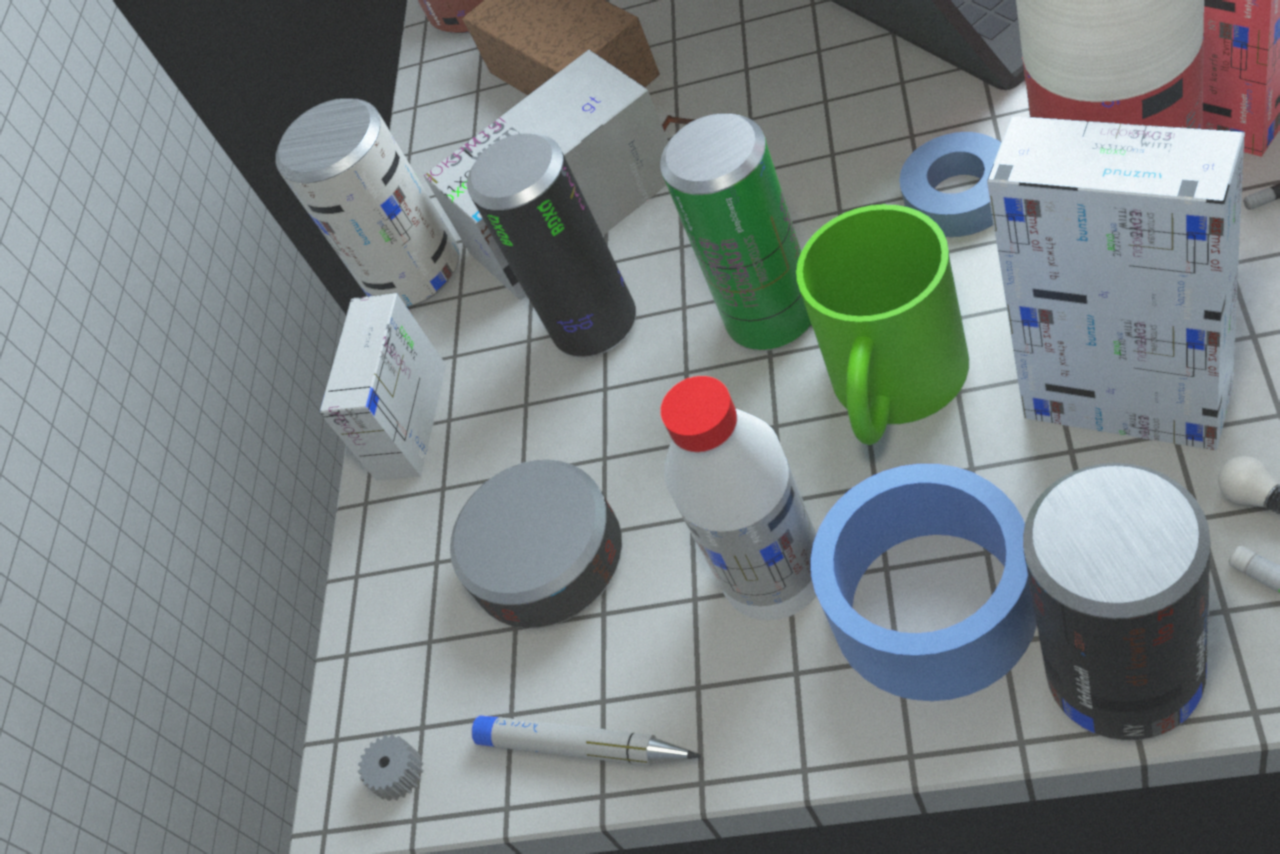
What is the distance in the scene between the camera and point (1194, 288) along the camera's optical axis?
572mm

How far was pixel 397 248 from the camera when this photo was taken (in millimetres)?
840

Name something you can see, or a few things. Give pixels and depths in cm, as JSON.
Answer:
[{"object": "marker", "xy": [576, 741], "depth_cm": 65.9}, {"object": "bottle", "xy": [738, 500], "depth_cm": 59.9}]

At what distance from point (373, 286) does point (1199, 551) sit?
20.85 inches

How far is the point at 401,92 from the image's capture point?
3.325 feet

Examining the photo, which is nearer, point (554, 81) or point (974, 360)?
point (974, 360)

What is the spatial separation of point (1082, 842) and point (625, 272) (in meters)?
0.967

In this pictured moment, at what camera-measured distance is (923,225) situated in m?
0.684

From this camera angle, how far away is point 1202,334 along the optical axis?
0.594m

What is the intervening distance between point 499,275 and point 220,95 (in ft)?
7.059

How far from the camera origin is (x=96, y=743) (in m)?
1.108

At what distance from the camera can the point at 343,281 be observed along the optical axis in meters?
2.362

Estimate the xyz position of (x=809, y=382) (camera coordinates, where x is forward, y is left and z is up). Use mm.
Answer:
(754, -91, 24)

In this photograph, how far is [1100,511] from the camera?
0.525m

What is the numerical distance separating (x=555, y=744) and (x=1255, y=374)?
37.9 cm

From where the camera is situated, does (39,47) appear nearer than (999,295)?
No

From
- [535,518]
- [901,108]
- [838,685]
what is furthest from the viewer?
[901,108]

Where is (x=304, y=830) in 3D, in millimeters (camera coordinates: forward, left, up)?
(692, 165, -199)
